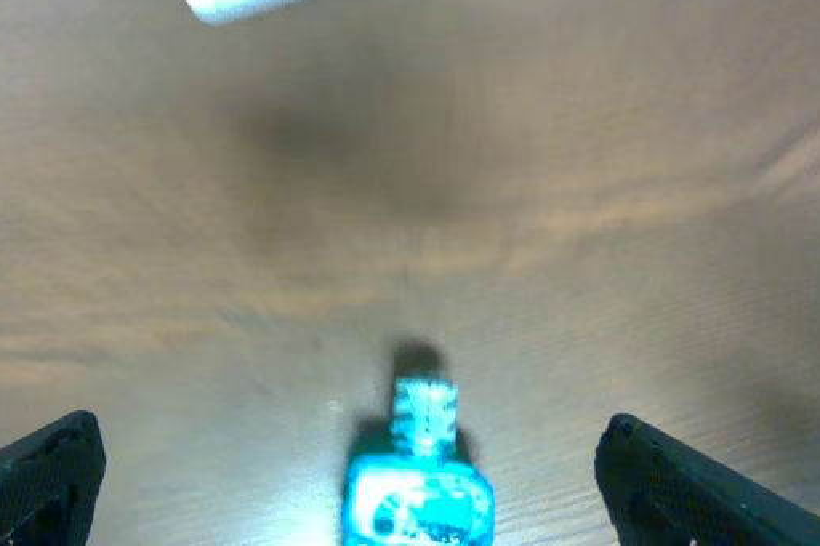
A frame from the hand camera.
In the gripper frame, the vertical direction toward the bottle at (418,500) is down.
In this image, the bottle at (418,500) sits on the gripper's right.
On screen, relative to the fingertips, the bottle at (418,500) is lower.
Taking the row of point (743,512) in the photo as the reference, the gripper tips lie above it.
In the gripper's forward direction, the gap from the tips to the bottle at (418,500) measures 4 inches.
